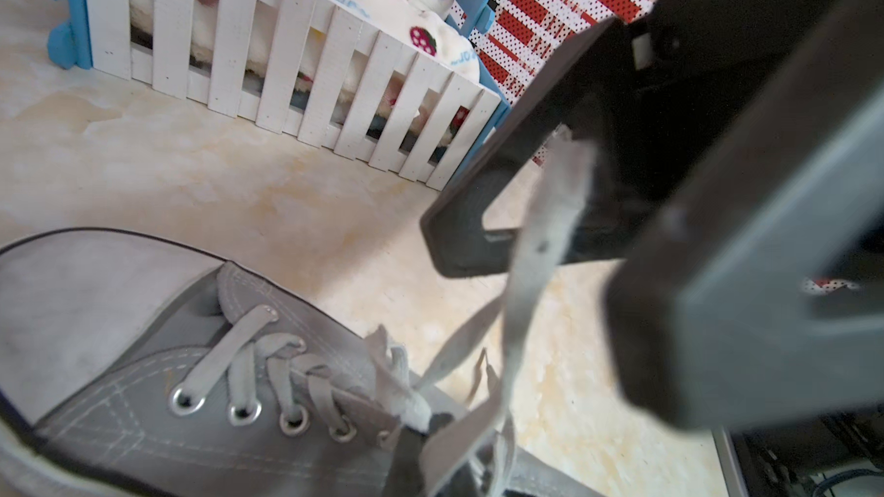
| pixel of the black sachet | Black sachet not found |
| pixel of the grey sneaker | [217, 416] |
